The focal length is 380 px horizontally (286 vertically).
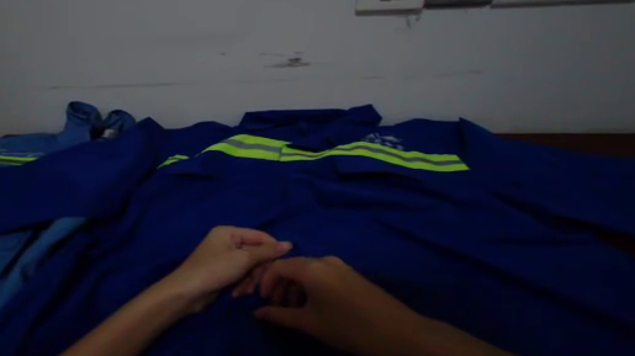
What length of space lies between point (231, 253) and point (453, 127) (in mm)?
442

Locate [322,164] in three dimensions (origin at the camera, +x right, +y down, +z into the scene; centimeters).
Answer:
(0.5, -2.4, 51.1)

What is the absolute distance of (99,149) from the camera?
1.735 ft

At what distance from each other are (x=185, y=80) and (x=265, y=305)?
440 mm

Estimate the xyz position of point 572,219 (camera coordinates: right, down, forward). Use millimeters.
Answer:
(252, 47, 479)

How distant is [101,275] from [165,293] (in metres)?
0.090

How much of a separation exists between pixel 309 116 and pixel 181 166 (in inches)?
9.20

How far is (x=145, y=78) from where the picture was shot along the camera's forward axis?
56.6 centimetres

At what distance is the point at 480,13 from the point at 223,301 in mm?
553

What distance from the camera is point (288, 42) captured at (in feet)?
1.746

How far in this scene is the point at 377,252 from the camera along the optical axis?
399mm

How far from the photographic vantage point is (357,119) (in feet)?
2.038

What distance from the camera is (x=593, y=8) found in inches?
21.11

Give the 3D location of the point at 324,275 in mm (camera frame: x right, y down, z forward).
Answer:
(1, 90, 311)

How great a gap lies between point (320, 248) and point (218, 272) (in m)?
0.105

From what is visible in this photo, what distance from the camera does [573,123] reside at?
0.646 meters

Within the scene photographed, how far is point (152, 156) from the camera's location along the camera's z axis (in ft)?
1.724

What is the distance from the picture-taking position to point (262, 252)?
1.205 feet
